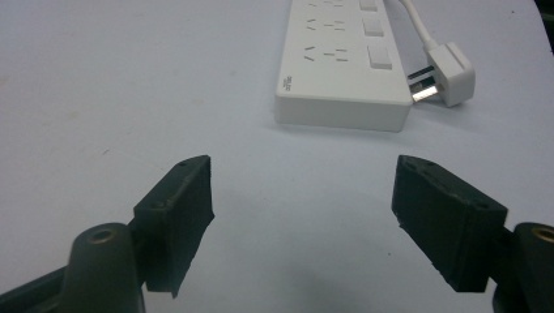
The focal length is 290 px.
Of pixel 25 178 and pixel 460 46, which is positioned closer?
pixel 25 178

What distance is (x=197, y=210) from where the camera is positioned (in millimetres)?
86

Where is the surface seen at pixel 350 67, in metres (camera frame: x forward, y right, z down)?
(0.197, 0.052, -0.062)

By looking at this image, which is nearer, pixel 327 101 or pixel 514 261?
pixel 514 261

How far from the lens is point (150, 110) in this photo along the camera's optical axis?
0.208 meters

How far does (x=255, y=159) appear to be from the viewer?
7.02 inches

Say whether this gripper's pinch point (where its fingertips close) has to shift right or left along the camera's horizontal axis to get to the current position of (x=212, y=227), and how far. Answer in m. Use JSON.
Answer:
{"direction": "left", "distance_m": 0.043}

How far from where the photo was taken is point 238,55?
253 millimetres

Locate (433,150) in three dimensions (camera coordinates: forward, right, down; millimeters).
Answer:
(182, 101, -3)

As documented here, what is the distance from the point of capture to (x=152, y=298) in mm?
122

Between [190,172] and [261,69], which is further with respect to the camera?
[261,69]

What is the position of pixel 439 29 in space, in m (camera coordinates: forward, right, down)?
(0.280, 0.162, -0.126)

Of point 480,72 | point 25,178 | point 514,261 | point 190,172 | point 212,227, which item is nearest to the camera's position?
point 514,261

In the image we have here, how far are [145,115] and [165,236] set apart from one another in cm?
16.1

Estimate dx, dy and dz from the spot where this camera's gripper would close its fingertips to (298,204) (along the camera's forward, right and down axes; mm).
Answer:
(46, 3, 20)

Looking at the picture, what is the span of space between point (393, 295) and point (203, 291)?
0.286 ft

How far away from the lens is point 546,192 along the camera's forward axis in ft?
0.534

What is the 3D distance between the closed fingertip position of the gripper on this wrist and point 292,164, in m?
0.063

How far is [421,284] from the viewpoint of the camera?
0.131 metres

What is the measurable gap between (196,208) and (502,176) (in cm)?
18.1

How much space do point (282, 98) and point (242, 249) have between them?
9.5 cm

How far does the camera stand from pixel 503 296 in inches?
2.45

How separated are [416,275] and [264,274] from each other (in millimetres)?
72

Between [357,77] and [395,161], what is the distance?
6.1 cm

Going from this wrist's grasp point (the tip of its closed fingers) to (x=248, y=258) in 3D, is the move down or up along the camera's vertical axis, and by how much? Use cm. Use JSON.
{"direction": "down", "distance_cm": 4.4}

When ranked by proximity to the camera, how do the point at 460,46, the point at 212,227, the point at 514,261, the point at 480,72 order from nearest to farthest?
the point at 514,261
the point at 212,227
the point at 480,72
the point at 460,46

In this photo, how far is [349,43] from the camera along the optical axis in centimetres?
21.6
